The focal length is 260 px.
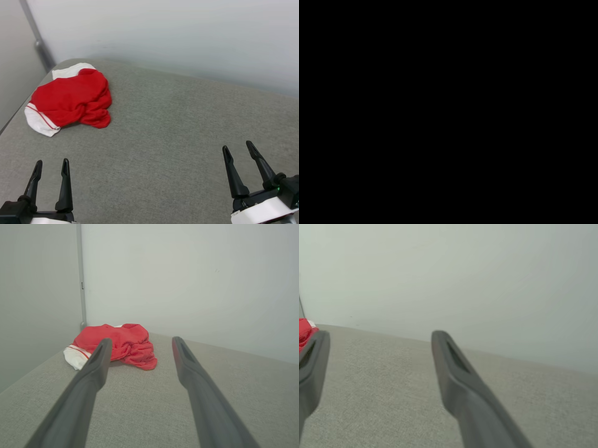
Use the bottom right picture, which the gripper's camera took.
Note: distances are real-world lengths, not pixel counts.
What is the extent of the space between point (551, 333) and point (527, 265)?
0.495 feet

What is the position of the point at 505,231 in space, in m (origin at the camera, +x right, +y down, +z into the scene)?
(0.111, -0.212, 0.553)

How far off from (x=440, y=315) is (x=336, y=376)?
365 mm

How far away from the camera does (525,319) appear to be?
2.002ft

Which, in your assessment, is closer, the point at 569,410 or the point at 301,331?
the point at 569,410

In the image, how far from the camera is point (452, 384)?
8.5 cm

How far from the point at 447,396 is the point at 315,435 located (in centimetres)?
25.5

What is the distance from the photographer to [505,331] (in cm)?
63.9

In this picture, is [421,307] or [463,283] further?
[421,307]

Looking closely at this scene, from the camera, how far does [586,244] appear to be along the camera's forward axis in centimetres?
51.8

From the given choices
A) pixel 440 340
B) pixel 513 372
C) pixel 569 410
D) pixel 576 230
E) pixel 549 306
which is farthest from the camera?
pixel 549 306

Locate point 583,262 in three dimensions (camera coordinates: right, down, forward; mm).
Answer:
(239, -134, 531)

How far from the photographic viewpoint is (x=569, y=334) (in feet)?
1.940

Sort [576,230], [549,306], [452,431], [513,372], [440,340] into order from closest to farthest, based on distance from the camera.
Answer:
[440,340] → [452,431] → [513,372] → [576,230] → [549,306]

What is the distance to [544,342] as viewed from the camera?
24.31 inches

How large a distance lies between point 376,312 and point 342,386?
17.57 inches

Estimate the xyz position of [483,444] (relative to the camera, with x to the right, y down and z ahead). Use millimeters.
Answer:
(8, 27, 70)

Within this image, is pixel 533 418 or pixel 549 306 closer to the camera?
pixel 533 418

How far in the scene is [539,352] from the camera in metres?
0.630

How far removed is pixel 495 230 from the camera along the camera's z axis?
0.557 m

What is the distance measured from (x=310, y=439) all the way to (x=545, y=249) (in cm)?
52.0

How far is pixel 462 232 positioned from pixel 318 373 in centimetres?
56.0

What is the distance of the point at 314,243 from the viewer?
752 mm
